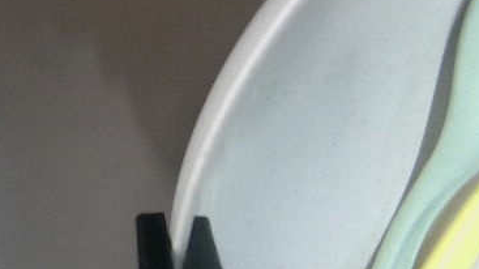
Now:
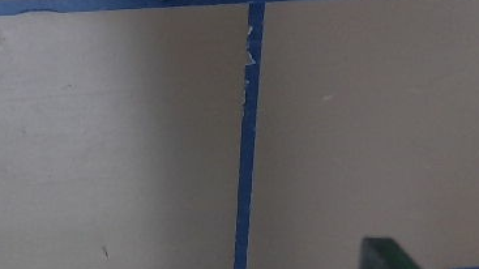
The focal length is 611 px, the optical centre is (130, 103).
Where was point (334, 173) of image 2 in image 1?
out of view
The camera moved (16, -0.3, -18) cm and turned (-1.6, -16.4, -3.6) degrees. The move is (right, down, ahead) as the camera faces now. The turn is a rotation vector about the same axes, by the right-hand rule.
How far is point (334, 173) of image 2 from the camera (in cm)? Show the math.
Same point in image 1: out of view, so can't triangulate
Estimated depth: about 43.0 cm
